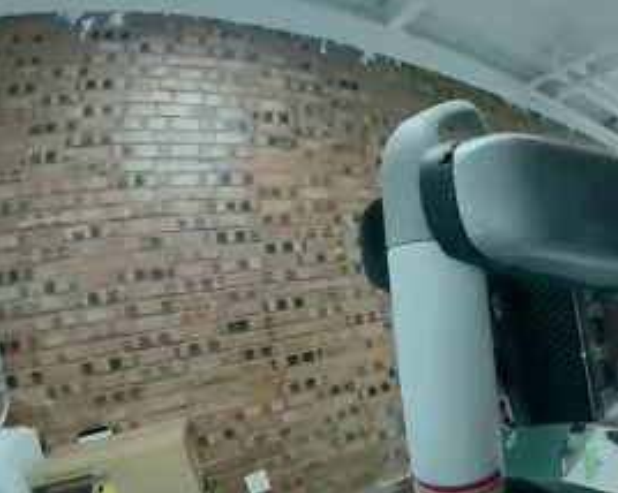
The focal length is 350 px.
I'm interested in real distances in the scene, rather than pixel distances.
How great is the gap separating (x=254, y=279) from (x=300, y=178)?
49.0 centimetres

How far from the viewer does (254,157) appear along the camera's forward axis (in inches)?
62.40

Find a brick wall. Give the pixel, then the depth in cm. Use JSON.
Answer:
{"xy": [153, 180], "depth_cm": 144.1}

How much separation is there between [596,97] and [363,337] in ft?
9.73

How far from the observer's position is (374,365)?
62.41 inches

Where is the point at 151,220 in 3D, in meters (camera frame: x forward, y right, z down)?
(1.415, -0.606, -0.106)

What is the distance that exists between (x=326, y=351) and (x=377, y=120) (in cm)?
119.3

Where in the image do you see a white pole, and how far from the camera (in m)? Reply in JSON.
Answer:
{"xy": [443, 323], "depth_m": 0.069}

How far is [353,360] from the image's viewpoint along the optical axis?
156.3cm

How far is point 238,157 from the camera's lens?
61.57 inches

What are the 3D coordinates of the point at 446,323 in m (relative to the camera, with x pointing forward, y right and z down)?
(0.069, 0.028, 0.016)

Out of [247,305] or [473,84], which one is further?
[473,84]

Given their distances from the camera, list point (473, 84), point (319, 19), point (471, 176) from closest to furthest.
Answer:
point (471, 176)
point (319, 19)
point (473, 84)

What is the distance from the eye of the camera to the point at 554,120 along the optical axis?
2.52m

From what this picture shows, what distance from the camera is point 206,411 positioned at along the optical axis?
134.0 cm

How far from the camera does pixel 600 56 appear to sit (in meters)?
1.81

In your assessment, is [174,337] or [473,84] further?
[473,84]

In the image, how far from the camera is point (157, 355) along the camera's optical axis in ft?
4.38

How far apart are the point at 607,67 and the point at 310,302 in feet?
9.34
